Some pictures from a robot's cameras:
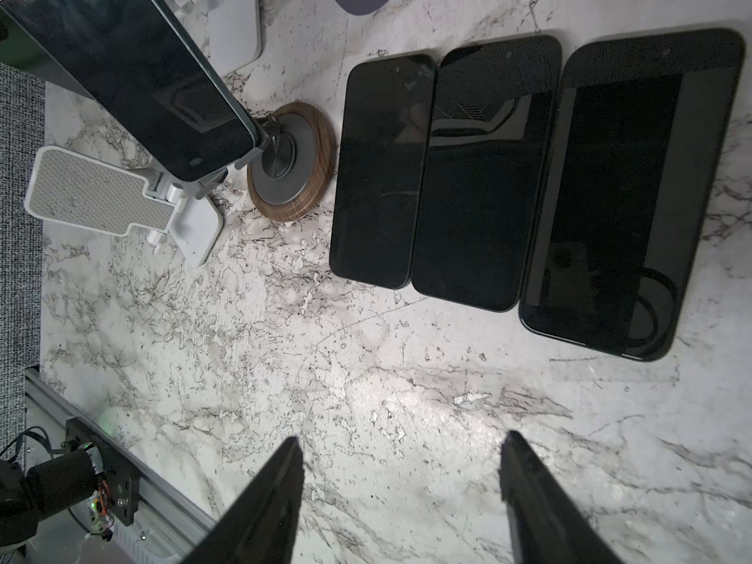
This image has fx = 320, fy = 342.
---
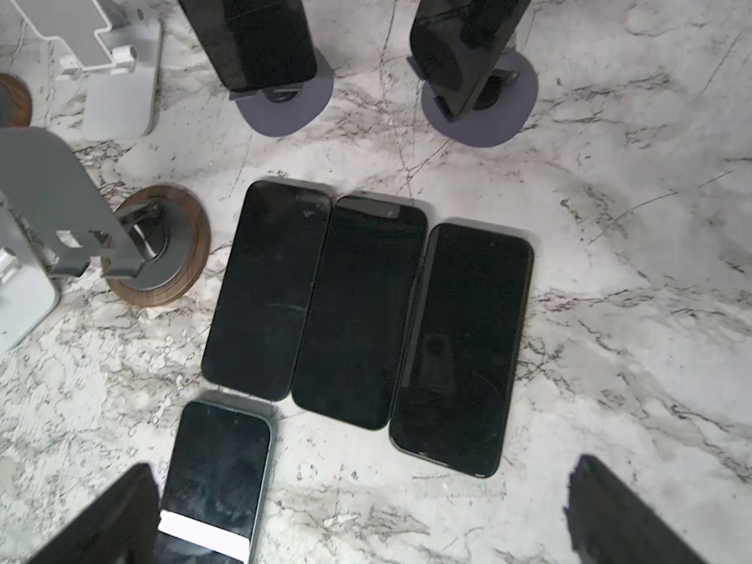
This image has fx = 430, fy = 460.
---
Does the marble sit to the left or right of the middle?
Right.
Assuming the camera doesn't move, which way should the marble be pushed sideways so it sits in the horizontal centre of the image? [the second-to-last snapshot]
Left.
